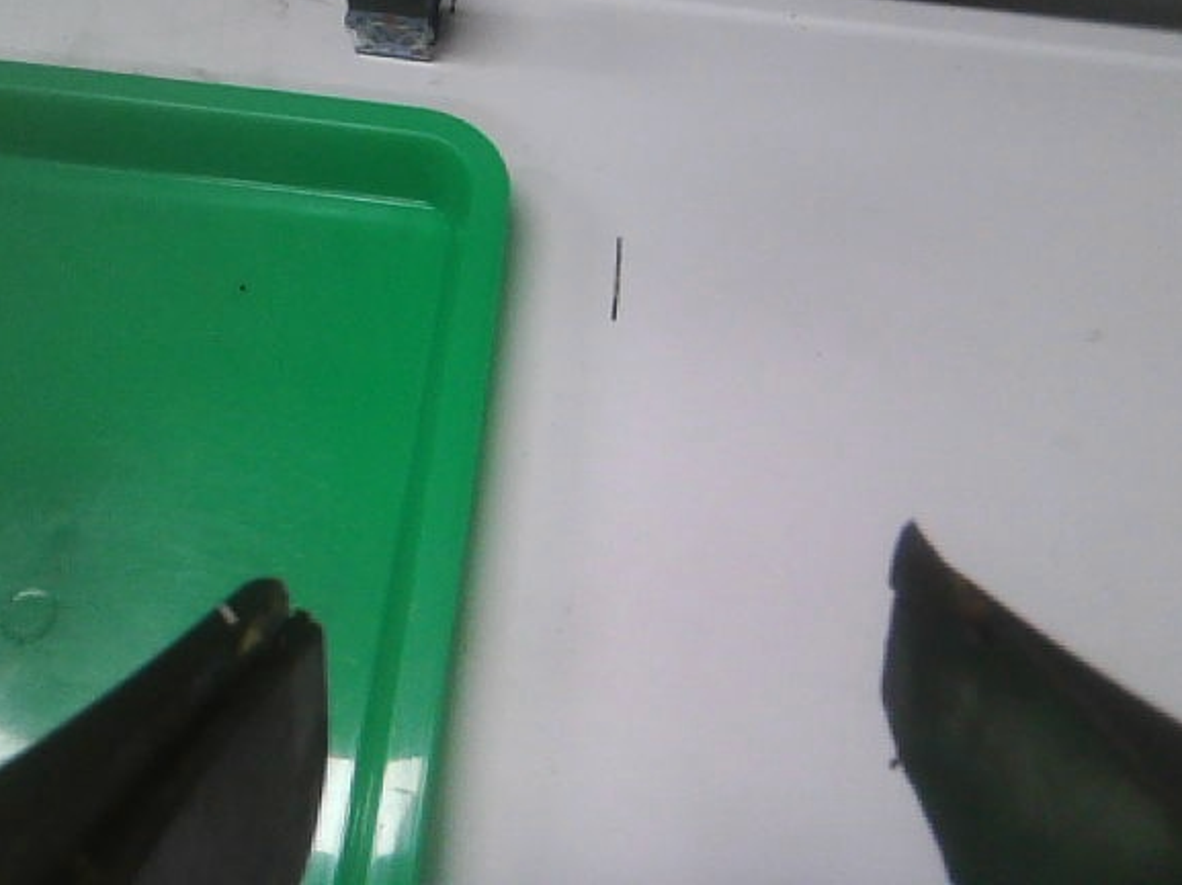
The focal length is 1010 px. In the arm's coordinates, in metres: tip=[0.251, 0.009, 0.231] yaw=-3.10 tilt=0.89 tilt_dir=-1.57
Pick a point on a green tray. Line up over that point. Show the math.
Green tray: at (212, 300)
Where the gripper would land: (568, 838)
Offset right in the image ≈ -0.128 m
Offset up in the image ≈ 0.175 m
Image right, in the arm's axes = (cos(yaw), sin(yaw)) = (cos(-3.10), sin(-3.10)) = (-0.999, -0.042)
Image up, in the arm's axes = (-sin(yaw), cos(yaw)) = (0.042, -0.999)
Move = offset right × image right + offset up × image up = -0.128 × (-0.999, -0.042) + 0.175 × (0.042, -0.999) = (0.135, -0.169) m
Target = tip + move = (0.251, 0.009) + (0.135, -0.169) = (0.386, -0.160) m
Distance to move = √(0.135² + (-0.169)²) = 0.216 m
Lined up to begin with (within 0.02 m)? 0.216 ≥ 0.02, so no
